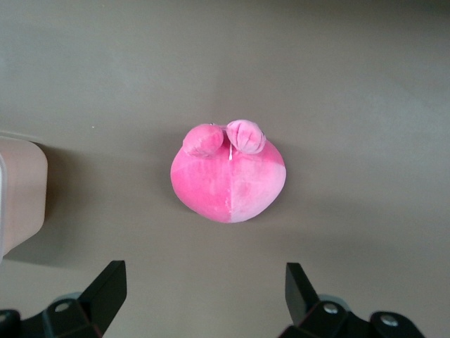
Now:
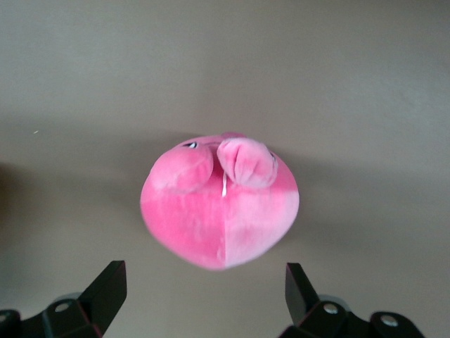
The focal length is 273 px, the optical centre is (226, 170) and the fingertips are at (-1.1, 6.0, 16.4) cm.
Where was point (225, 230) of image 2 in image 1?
[231, 183]
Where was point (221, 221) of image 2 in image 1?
[228, 177]
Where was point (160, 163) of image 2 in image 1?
[190, 134]
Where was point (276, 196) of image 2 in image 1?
[267, 165]
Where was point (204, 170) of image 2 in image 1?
[218, 138]
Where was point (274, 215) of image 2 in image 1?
[266, 178]
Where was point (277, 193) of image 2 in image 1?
[267, 162]
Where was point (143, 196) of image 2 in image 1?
[173, 167]
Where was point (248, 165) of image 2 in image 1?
[245, 135]
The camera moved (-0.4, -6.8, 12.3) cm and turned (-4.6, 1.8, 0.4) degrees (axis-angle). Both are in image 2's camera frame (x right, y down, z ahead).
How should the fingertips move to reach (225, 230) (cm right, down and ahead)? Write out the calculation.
Match in image 1: (231, 183)
Lens distortion: small
With the camera's turn undone = (231, 183) rotated by (4.6, -1.8, -0.4) degrees = (222, 161)
Disparity in y = 161 - 230 = -69 px
Pixels from centre = 161 - 170 = -9 px
Depth = (focal length · move down - pixels from centre · move ahead) / disparity = (273 · (-6.8) - (-9) · 12.3) / (-69) = (-1856.4 - (-110.7)) / (-69) = -1745.7 / (-69) = 25.3 cm
Right of the camera = (x - centre x) · depth / focal length = (225 - 226) · 25.3 / 273 = -0.1 cm
Down from the camera = (y - centre y) · depth / focal length = (230 - 170) · 25.3 / 273 = 5.6 cm
From the fingertips = (right, down, depth) - fingertips = (-0.1, 5.6, 25.3) - (-1.1, 6.0, 16.4) = (1.0, -0.4, 8.9) cm
Is that point where the fingertips would close? no
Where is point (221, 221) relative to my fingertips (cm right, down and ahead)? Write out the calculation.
Match in image 1: (228, 177)
Lens distortion: small
With the camera's turn undone = (228, 177) rotated by (4.6, -1.8, -0.4) degrees = (219, 155)
Disparity in y = 155 - 221 = -66 px
Pixels from centre = 155 - 170 = -15 px
Depth = (focal length · move down - pixels from centre · move ahead) / disparity = (273 · (-6.8) - (-15) · 12.3) / (-66) = (-1856.4 - (-184.5)) / (-66) = -1671.9 / (-66) = 25.3 cm
Right of the camera = (x - centre x) · depth / focal length = (221 - 226) · 25.3 / 273 = -0.5 cm
Down from the camera = (y - centre y) · depth / focal length = (221 - 170) · 25.3 / 273 = 4.7 cm
From the fingertips = (right, down, depth) - fingertips = (-0.5, 4.7, 25.3) - (-1.1, 6.0, 16.4) = (0.6, -1.3, 8.9) cm
Is that point where the fingertips would close? no
